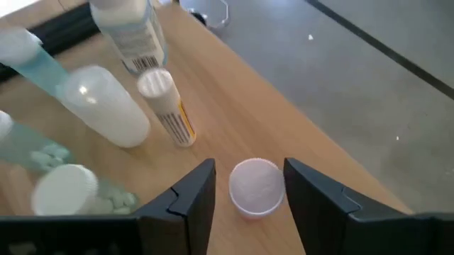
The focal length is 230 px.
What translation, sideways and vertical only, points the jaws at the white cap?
right 1 millimeter, then down 5 millimeters

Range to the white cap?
104 millimeters

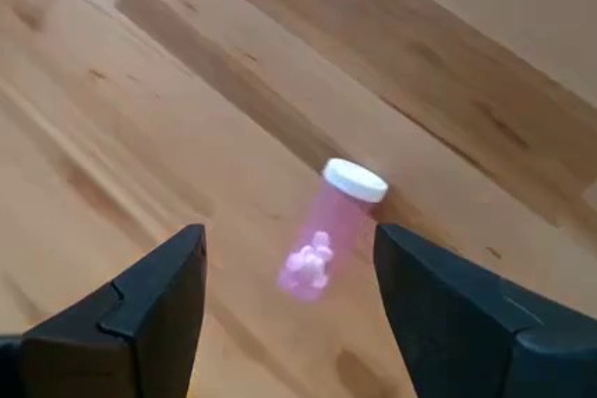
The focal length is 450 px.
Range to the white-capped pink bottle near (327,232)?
214 millimeters

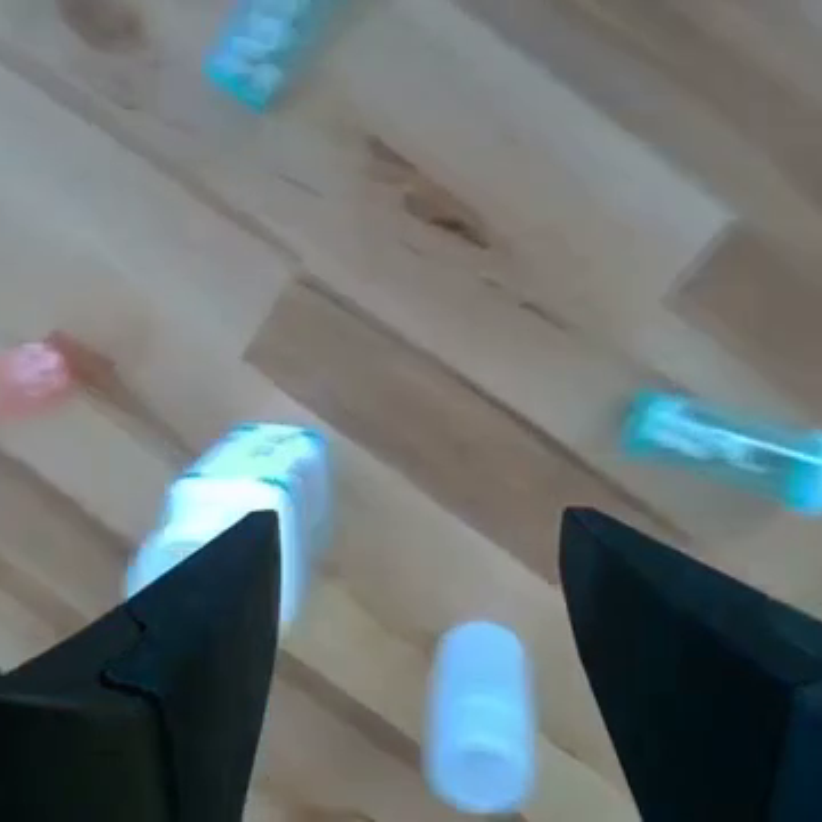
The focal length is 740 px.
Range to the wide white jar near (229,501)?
203 millimeters

